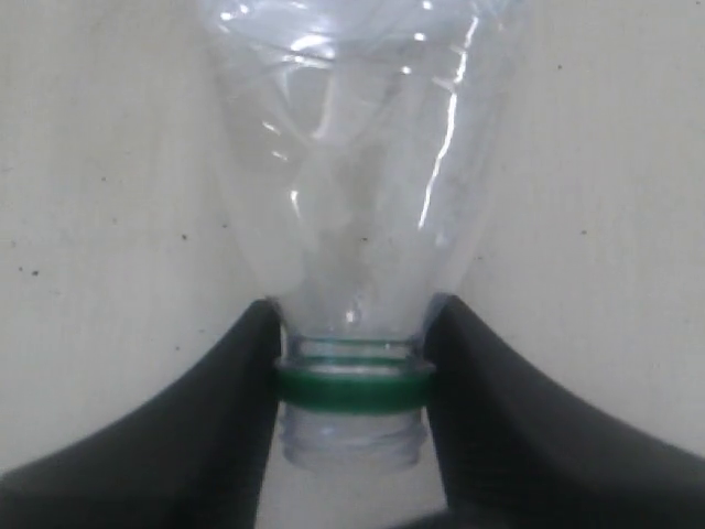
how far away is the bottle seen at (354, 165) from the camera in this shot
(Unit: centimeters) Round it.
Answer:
14
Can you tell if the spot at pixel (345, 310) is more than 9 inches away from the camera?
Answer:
No
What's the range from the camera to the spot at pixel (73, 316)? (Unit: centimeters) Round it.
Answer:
14
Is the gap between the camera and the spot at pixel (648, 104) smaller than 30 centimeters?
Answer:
Yes
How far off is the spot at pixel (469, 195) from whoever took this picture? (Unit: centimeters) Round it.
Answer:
15
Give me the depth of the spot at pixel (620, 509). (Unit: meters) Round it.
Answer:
0.05
